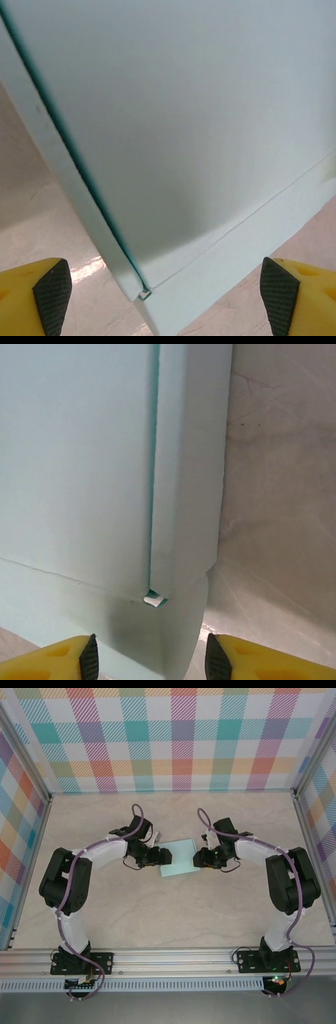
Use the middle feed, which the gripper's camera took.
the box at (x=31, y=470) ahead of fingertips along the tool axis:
2.9 cm
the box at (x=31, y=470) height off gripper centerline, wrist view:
4.7 cm up
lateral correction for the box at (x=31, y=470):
left
